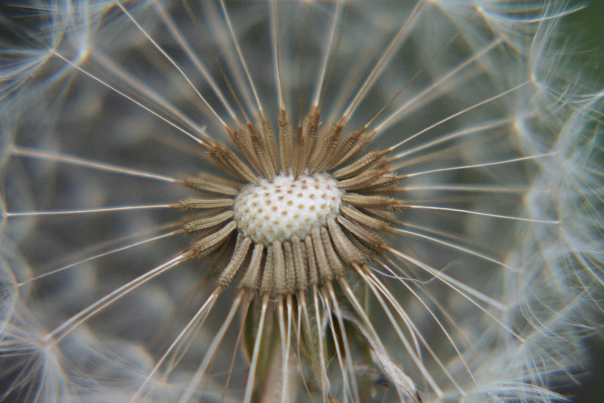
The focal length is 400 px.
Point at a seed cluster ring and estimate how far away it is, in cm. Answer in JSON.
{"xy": [293, 207], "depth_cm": 2.6}
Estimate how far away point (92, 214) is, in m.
0.033
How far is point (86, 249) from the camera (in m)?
0.033
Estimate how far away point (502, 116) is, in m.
0.031
